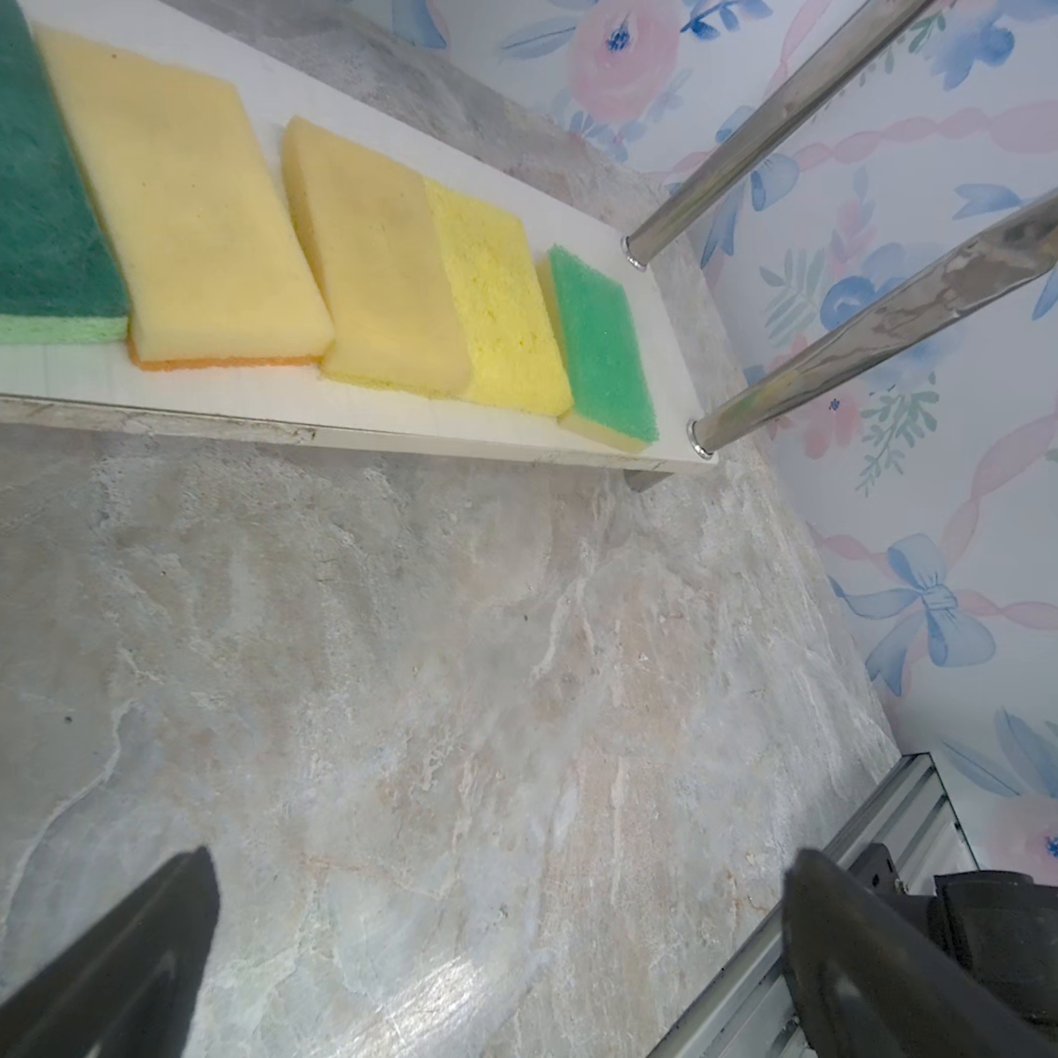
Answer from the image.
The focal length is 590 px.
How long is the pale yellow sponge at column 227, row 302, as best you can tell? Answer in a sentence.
The actual length of the pale yellow sponge at column 227, row 302 is close to 118 mm.
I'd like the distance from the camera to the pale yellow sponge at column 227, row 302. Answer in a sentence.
The pale yellow sponge at column 227, row 302 sits 214 mm from the camera.
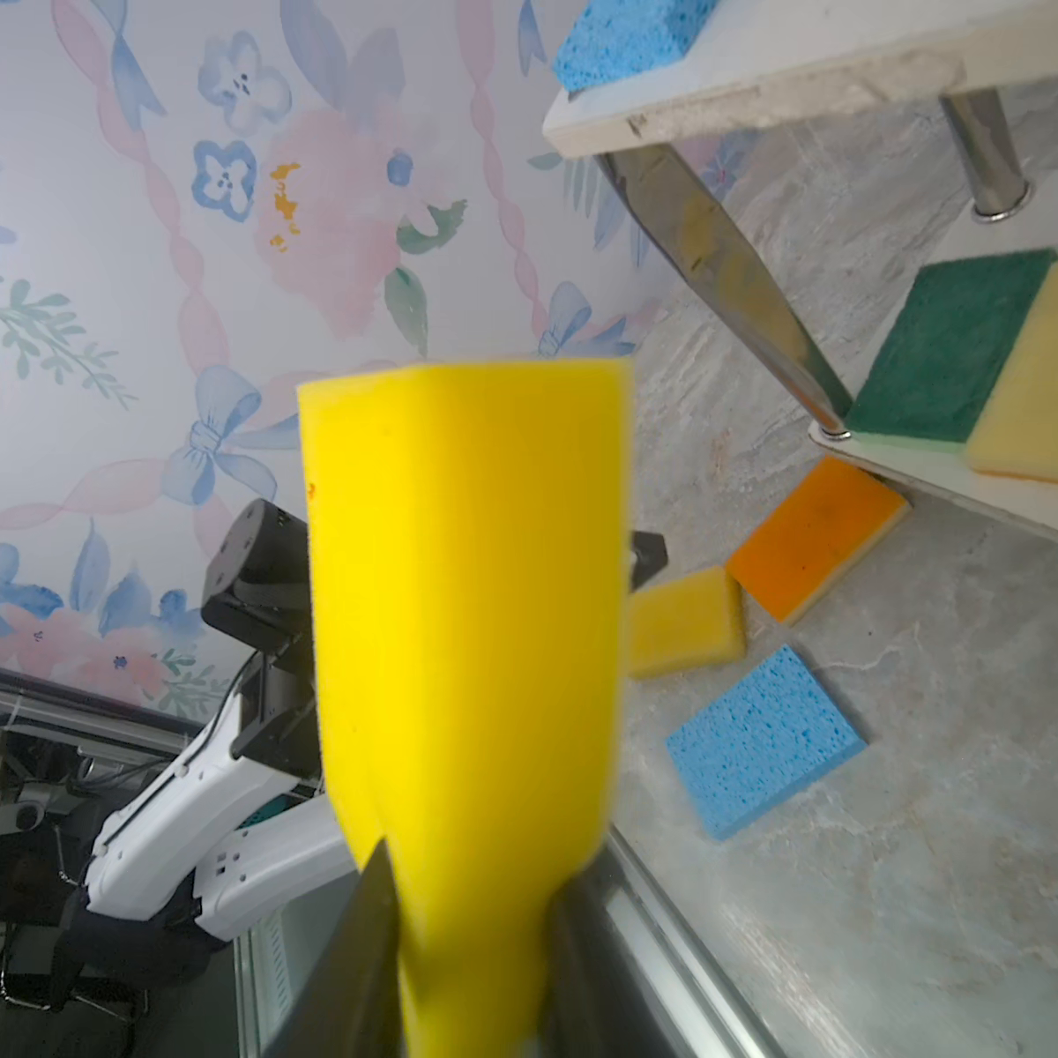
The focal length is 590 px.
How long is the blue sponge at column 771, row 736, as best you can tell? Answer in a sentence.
The actual length of the blue sponge at column 771, row 736 is close to 118 mm.
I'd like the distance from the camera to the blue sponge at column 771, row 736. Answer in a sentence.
The blue sponge at column 771, row 736 sits 416 mm from the camera.
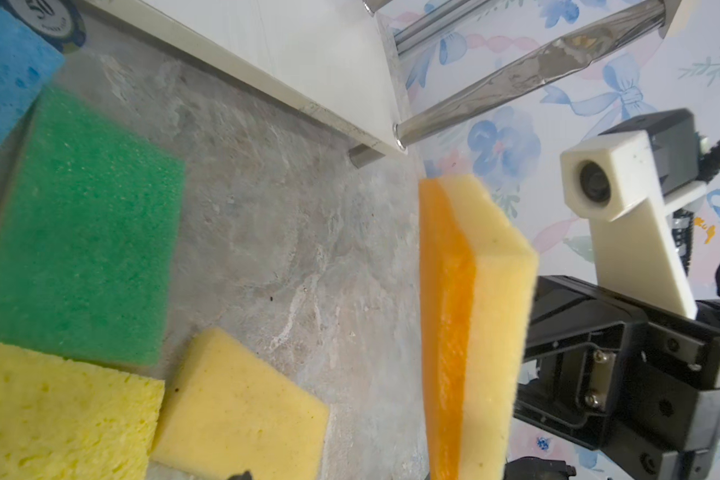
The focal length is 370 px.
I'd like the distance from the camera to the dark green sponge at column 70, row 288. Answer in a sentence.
The dark green sponge at column 70, row 288 sits 162 mm from the camera.
